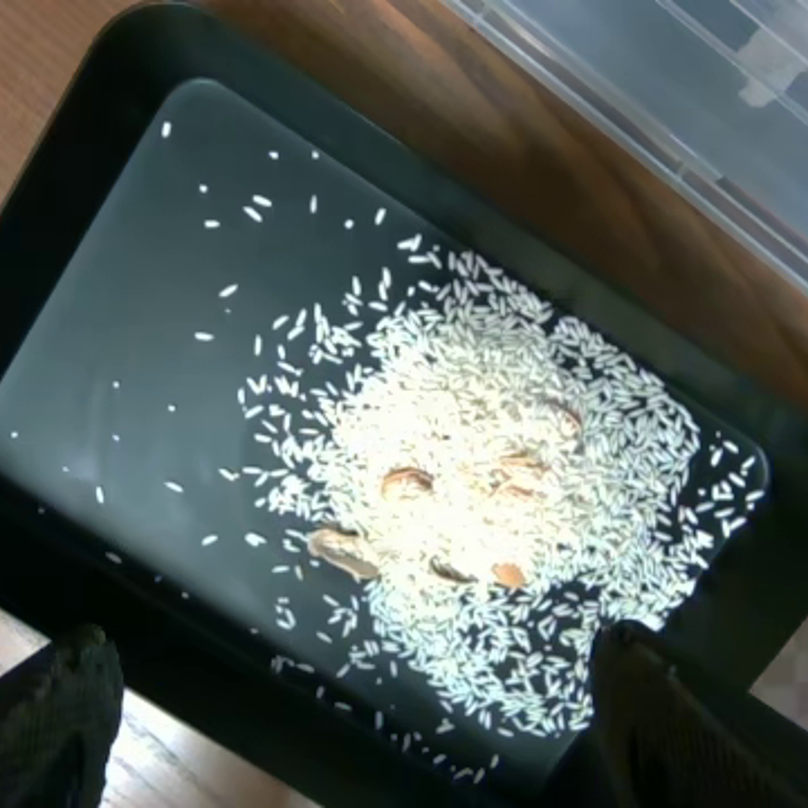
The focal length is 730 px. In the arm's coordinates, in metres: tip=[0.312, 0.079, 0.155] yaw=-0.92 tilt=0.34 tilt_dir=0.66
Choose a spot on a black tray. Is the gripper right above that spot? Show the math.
Black tray: at (12, 528)
Going straight down, the gripper lands at: (348, 447)
Error right in the picture: about -0.121 m
Error up in the picture: about -0.031 m
Picture right, in the arm's axes = (cos(yaw), sin(yaw)) = (cos(-0.92), sin(-0.92)) = (0.606, -0.796)
Picture up, in the arm's axes = (-sin(yaw), cos(yaw)) = (0.796, 0.606)
Move = error right * picture right + error up * picture up = -0.121 * (0.606, -0.796) + (-0.031) * (0.796, 0.606) = (-0.098, 0.078) m
New position = tip + move = (0.312, 0.079) + (-0.098, 0.078) = (0.214, 0.157) m
Length of the move = sqrt((-0.098)^2 + 0.078^2) = 0.125 m
Lined up (within 0.02 m)? 0.125 >= 0.02, so no
